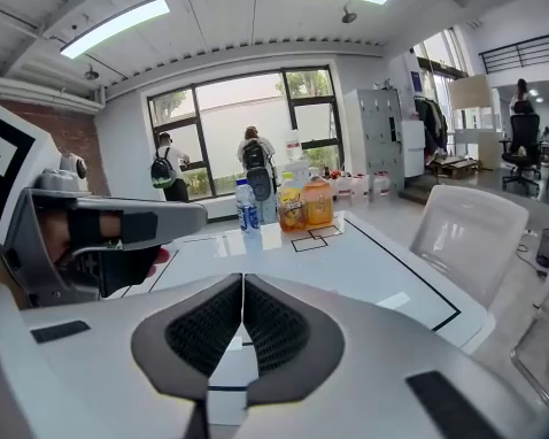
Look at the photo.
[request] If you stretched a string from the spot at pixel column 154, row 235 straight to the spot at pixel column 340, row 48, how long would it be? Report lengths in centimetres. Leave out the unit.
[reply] 385.5
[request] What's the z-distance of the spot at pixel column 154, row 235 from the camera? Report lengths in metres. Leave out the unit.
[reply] 0.101
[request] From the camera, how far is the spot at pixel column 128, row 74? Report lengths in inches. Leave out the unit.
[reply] 62.7
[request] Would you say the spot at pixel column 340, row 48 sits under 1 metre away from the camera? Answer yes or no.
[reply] no
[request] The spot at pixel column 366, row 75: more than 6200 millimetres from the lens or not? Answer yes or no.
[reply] no
